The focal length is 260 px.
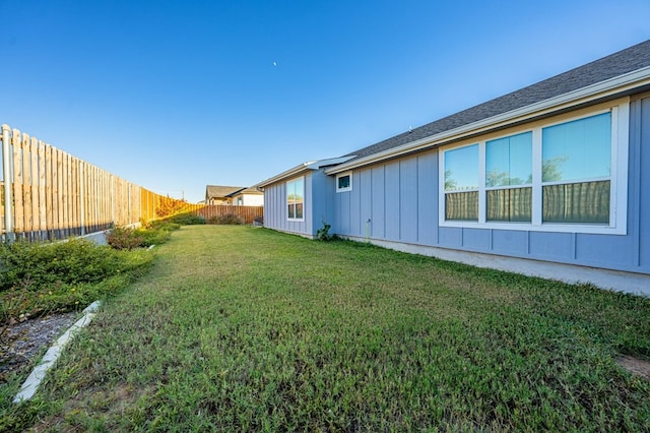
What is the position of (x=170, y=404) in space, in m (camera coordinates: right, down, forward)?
(-0.92, 1.12, 1.55)

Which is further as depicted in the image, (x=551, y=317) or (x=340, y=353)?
(x=551, y=317)

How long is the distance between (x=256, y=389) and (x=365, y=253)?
5.32m

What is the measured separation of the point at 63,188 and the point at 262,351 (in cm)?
589

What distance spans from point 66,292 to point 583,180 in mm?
7376

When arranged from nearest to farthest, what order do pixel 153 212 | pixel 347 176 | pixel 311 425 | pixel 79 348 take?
pixel 311 425 < pixel 79 348 < pixel 347 176 < pixel 153 212

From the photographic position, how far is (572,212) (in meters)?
4.02

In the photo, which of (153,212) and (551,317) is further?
(153,212)

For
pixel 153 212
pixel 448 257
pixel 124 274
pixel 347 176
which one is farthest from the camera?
pixel 153 212

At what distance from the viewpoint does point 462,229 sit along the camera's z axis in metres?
5.55

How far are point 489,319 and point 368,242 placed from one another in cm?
566

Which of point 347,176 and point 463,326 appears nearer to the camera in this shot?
point 463,326

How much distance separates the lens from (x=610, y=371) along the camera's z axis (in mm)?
1872

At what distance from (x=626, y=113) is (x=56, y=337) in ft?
23.0

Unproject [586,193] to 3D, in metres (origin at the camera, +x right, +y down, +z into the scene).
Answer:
(3.87, -0.34, 3.87)

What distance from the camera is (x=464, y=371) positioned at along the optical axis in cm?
185

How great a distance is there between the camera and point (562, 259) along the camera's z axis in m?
4.11

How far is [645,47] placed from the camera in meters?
4.80

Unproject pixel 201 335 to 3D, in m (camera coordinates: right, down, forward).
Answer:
(-1.11, 1.08, 2.35)

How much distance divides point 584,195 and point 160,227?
14431 millimetres

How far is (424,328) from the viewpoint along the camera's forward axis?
99.6 inches

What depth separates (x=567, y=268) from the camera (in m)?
4.14

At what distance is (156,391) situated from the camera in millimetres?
1663
